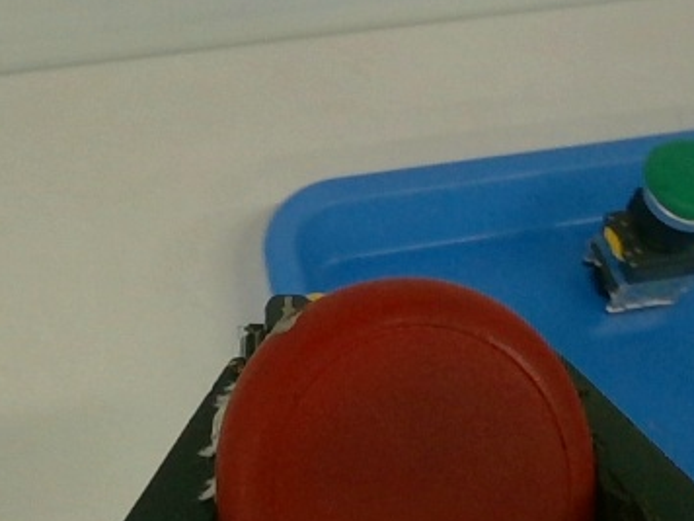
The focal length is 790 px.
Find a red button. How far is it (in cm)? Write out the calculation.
Position in the image: (408, 479)
Edge pixels: (217, 467), (593, 467)
Apparent size = 593 - 217 = 376 px
True size ~ 3.4 cm
Distance from the camera = focal length * true size / apparent size = 790 * 3.4 / 376 = 7.1 cm
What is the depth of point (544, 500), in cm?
7.0
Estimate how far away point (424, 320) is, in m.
0.074
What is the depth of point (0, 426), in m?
0.301
